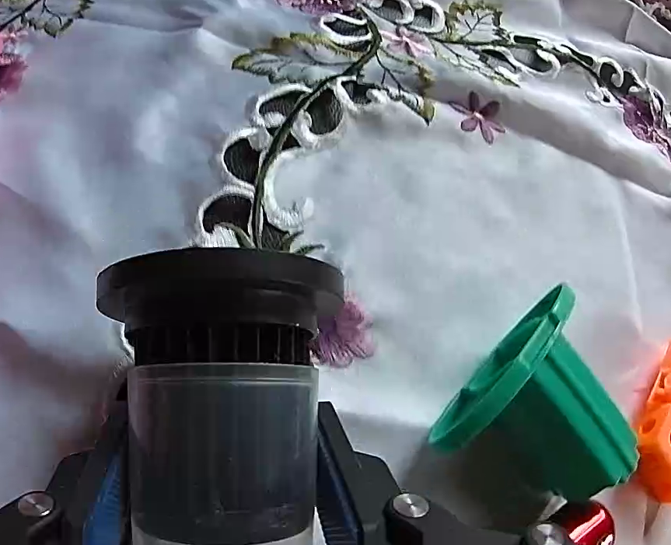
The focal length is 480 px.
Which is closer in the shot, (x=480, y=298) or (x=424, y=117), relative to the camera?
(x=480, y=298)

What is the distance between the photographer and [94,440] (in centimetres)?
12.0

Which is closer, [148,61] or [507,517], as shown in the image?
[507,517]

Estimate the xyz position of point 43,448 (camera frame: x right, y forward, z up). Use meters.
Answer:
(-0.084, 0.115, -0.053)

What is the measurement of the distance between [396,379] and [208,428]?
81mm

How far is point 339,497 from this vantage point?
85 mm

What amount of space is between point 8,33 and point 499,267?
26.3 cm

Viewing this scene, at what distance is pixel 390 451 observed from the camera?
14.0 centimetres

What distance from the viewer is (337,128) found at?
0.631 ft

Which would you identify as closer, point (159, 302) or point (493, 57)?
point (159, 302)

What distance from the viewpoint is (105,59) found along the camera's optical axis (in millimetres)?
188

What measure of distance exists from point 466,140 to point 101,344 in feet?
0.56

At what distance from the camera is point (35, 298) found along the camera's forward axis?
0.13 metres

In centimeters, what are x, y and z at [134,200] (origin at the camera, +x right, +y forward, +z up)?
(-7.1, 15.9, 2.6)

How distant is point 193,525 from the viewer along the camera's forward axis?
79mm

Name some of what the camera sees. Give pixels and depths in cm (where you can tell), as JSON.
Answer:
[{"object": "table", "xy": [504, 209], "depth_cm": 19.4}, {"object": "black-capped clear jar", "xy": [220, 406]}, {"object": "green cup", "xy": [534, 413], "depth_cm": 12.8}]

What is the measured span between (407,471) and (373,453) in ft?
0.04

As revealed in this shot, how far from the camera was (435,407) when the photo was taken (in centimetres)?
15.0
